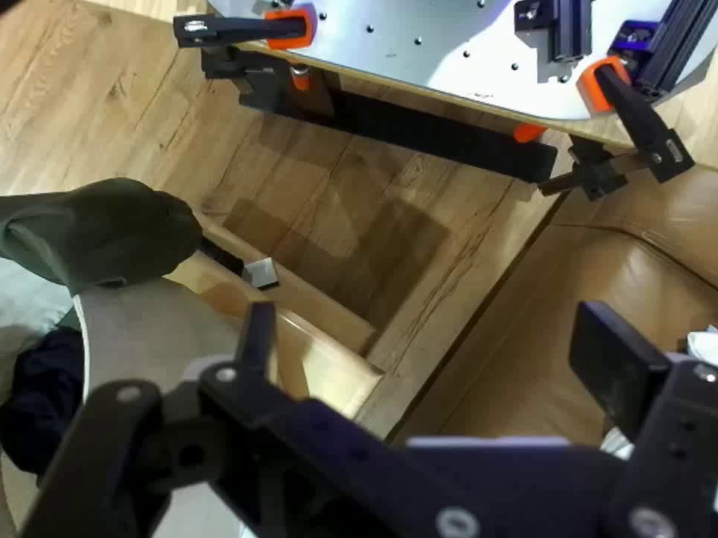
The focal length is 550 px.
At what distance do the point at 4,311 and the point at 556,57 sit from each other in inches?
22.75

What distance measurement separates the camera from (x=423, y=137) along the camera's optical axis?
1.060 meters

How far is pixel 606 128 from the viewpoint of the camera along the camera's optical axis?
449 millimetres

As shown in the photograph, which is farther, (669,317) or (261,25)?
(669,317)

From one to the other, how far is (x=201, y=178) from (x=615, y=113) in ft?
2.844

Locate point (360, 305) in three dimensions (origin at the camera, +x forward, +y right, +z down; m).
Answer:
(1.113, 0.001, 0.075)

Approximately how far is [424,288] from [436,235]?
10.8 centimetres

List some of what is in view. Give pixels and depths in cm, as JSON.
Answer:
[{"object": "metal plate", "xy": [411, 44], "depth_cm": 44.2}, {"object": "bag", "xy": [142, 336], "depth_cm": 49.6}]

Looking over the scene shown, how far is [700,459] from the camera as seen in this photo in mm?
88

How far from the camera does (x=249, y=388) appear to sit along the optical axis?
111mm

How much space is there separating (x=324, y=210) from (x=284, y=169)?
0.118m

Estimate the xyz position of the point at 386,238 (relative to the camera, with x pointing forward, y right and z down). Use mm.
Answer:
(1104, 53, -61)

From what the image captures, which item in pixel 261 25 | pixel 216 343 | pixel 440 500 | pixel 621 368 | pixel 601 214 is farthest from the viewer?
pixel 601 214

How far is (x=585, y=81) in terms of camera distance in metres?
0.433

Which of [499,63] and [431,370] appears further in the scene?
[431,370]

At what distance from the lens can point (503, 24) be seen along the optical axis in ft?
1.432

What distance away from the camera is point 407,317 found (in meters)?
1.107

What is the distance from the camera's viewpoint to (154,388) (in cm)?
11.0
